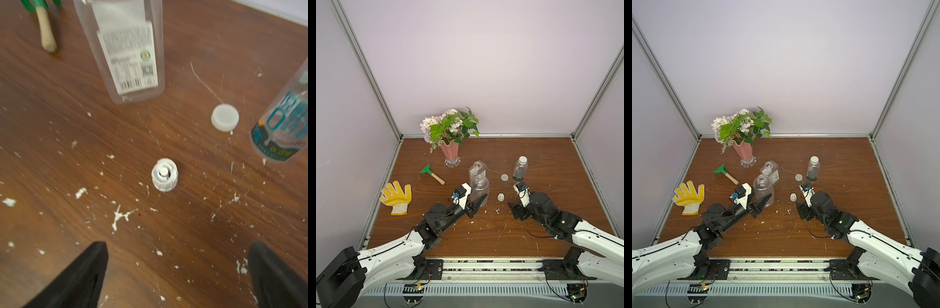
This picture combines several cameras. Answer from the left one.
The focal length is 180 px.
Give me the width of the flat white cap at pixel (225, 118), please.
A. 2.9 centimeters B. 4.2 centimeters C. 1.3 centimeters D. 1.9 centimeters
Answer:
B
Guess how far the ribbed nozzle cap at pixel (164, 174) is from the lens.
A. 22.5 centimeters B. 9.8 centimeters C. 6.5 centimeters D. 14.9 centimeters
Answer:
A
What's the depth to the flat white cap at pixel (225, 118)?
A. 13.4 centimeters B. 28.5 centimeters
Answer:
B
